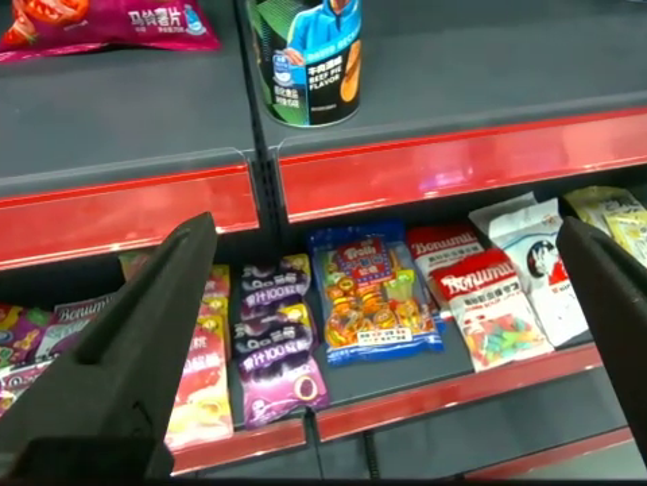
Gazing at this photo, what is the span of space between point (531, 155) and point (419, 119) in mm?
78

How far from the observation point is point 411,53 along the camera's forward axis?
349 mm

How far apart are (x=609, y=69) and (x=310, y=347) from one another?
47.0 centimetres

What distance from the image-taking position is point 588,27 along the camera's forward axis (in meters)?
0.375

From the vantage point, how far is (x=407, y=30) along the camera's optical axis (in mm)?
382

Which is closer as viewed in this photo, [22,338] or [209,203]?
[209,203]

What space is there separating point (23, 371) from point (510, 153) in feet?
2.086

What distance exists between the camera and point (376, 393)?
58.1 cm

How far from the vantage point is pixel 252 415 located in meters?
0.562

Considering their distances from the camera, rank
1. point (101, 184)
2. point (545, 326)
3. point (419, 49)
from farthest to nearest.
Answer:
1. point (545, 326)
2. point (419, 49)
3. point (101, 184)

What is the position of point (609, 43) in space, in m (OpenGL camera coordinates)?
(0.238, 0.165, -0.348)

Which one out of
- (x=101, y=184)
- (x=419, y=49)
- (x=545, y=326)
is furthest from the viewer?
(x=545, y=326)

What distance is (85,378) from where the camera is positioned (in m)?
0.076

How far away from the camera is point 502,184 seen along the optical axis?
0.284m

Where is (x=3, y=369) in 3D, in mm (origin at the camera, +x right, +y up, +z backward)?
(-423, -168, -613)

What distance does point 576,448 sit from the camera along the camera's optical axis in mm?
910

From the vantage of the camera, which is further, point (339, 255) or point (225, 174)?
point (339, 255)

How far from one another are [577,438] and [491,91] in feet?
3.017

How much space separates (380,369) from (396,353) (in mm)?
31

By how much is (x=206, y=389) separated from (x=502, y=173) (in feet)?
1.517

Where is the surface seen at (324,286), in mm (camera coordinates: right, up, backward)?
(3, -66, -655)

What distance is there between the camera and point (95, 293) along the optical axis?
0.736 m

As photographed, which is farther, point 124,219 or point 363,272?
point 363,272
